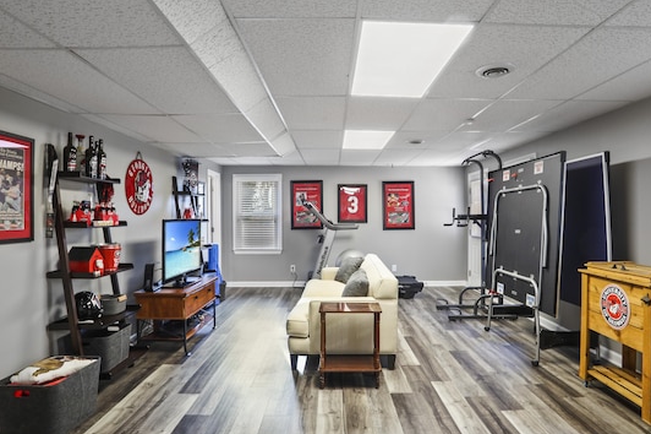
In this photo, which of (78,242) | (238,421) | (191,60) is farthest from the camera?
(78,242)

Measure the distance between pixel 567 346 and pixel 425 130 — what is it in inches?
106

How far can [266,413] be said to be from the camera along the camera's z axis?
100 inches

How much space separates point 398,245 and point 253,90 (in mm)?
4920

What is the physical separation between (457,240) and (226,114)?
17.4ft

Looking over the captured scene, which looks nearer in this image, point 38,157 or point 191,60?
point 191,60

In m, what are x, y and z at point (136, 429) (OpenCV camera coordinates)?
(-1.23, 1.39, 2.40)

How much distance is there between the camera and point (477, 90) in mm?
2673

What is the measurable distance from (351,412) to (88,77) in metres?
2.81

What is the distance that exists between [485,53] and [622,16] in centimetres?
63

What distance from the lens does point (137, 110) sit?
3.03 metres

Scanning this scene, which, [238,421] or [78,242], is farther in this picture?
[78,242]

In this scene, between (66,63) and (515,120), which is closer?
(66,63)

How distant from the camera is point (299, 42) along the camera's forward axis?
196 centimetres

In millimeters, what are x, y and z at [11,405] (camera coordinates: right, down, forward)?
(-1888, 1134, 2264)

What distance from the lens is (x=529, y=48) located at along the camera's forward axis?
1.98 meters

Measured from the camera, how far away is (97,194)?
338 cm

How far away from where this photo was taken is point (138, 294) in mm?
3708

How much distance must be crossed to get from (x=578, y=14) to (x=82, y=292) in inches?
150

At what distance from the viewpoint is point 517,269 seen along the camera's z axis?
3.83 metres

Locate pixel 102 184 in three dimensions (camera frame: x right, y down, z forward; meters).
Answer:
(-2.01, -0.29, 3.35)

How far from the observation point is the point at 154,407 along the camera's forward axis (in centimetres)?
268

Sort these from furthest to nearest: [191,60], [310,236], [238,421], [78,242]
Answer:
[310,236], [78,242], [238,421], [191,60]
